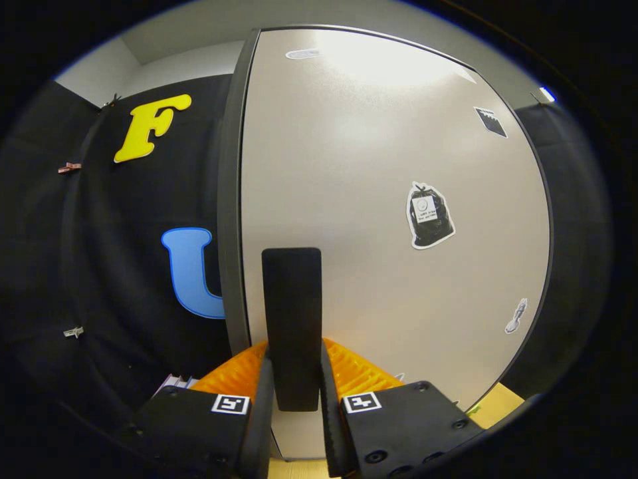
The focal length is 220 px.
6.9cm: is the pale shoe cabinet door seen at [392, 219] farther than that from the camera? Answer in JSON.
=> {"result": true}
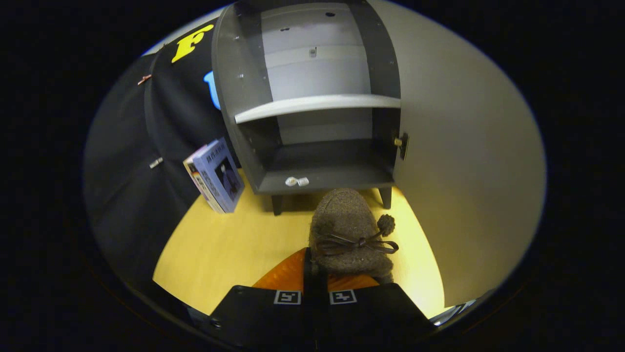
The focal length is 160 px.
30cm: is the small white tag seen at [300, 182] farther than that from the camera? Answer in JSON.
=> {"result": true}
